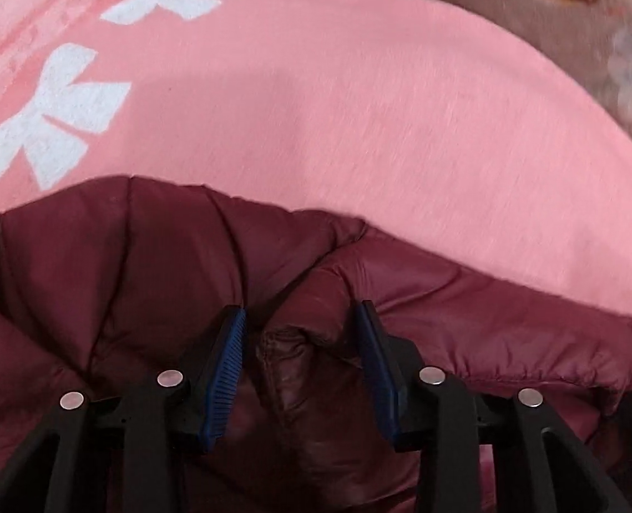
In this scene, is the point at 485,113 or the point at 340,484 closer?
the point at 340,484

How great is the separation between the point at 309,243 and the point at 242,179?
44 millimetres

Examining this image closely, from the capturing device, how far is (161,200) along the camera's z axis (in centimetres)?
11.5

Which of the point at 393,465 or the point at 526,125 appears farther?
the point at 526,125

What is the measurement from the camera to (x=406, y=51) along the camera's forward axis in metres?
0.181

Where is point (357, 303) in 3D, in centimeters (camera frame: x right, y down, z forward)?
(1.4, 1.7, 12.0)

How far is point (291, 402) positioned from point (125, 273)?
0.228ft

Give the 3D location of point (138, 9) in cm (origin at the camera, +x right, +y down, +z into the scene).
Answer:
(-12.7, -17.7, 17.5)

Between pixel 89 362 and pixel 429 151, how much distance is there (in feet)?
0.570

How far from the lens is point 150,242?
108 mm

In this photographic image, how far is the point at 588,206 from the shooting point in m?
0.167

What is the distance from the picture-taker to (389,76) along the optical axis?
17.1 cm

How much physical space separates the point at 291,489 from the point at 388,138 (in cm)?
15.7

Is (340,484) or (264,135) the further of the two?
(264,135)

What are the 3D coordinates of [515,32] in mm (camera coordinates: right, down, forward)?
(180, -189, 214)

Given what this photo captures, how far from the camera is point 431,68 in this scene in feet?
0.577

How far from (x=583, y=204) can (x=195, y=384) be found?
22.6 centimetres

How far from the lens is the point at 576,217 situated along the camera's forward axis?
0.533 ft

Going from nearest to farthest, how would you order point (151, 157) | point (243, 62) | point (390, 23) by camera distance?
point (151, 157) → point (243, 62) → point (390, 23)

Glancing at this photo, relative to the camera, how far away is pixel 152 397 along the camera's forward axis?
0.222 ft

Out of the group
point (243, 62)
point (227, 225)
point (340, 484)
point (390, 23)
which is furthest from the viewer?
point (390, 23)

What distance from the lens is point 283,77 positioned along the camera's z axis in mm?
167

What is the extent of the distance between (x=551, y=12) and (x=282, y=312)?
0.997 ft
